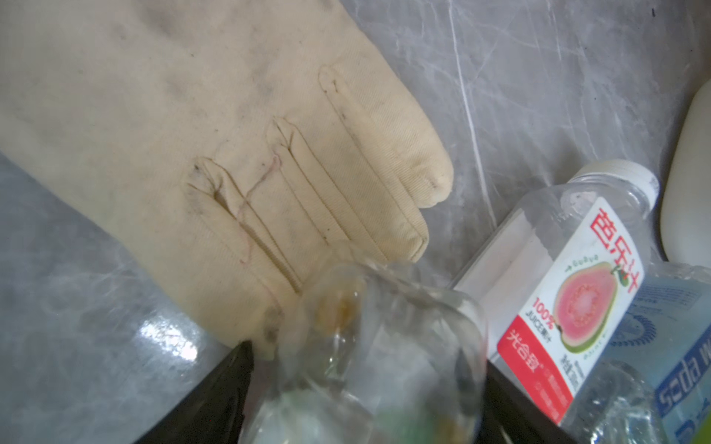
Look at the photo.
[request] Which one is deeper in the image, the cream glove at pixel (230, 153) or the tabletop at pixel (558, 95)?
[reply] tabletop
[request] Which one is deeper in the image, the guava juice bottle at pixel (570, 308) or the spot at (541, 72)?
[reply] spot at (541, 72)
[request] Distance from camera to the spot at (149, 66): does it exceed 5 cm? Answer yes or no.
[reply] Yes
